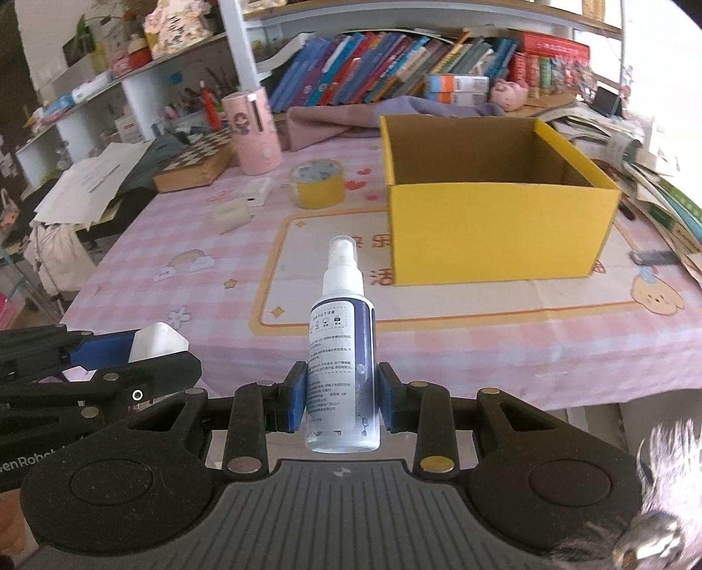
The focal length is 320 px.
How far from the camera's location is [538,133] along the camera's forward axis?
364mm

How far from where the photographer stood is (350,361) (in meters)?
0.125

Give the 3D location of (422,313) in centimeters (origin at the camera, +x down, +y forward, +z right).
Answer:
(2.1, 30.9, 8.0)

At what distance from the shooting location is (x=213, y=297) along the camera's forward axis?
369 mm

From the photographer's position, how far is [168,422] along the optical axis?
73 millimetres

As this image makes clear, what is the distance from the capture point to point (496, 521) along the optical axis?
3.8 centimetres

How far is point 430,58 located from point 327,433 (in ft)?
2.701

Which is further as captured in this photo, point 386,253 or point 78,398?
point 386,253

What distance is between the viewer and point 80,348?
0.127 m

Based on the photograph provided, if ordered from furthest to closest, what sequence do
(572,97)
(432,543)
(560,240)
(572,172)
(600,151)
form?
(572,97)
(600,151)
(572,172)
(560,240)
(432,543)

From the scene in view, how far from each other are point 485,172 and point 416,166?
0.356 ft

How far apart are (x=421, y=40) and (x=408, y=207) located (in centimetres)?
62.3

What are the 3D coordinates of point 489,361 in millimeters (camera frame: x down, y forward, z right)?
(65, 278, 140)

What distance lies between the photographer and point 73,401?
0.264 feet

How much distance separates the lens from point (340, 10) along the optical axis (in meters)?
0.580

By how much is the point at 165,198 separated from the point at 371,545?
0.725m

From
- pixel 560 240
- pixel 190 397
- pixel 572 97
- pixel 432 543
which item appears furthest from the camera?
pixel 572 97

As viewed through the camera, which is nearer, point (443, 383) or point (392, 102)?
point (443, 383)

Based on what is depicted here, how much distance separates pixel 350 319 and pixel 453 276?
217mm

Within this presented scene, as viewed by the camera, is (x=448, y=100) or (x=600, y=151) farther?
(x=448, y=100)

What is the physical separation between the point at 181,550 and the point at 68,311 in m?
0.568

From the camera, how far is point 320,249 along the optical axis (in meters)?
0.399

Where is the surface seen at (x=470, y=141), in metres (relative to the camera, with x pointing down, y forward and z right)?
(-0.212, 0.405, 0.186)
